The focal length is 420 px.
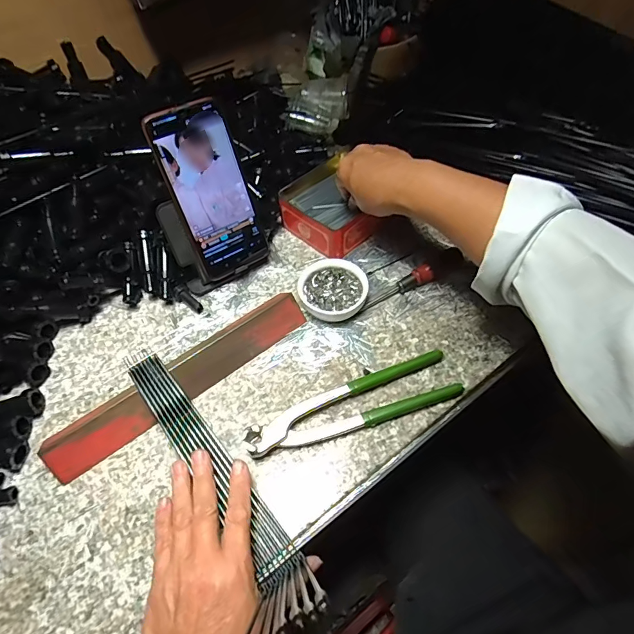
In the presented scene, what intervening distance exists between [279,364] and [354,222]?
7.20 inches

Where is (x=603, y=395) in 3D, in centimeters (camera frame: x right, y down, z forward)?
(19.2, 5.2, 28.2)

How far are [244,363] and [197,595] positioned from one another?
19.6cm

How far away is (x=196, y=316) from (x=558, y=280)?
34.3cm

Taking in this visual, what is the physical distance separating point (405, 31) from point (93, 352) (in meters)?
0.666

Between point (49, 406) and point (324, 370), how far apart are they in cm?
26.4

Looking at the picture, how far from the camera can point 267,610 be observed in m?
0.291

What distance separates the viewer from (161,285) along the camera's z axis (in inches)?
17.97

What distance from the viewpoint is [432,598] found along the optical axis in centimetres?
40.2

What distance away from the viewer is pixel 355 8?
24.30 inches

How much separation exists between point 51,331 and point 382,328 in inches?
13.72

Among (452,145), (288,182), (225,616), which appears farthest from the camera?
(452,145)

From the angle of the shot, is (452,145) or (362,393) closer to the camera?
(362,393)

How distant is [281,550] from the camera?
0.320 m

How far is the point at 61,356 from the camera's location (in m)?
0.433

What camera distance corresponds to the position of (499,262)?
31.8 centimetres

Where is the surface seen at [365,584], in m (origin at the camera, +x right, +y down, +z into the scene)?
(0.106, 0.585, 0.919)

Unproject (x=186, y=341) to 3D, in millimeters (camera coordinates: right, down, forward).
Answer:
(-136, 25, 439)

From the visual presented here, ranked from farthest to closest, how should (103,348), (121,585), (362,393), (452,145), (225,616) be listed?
(452,145) → (103,348) → (362,393) → (121,585) → (225,616)

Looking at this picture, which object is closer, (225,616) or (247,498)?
(225,616)

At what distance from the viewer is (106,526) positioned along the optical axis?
0.337m

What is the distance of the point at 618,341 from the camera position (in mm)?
264

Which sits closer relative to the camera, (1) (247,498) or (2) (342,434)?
(1) (247,498)
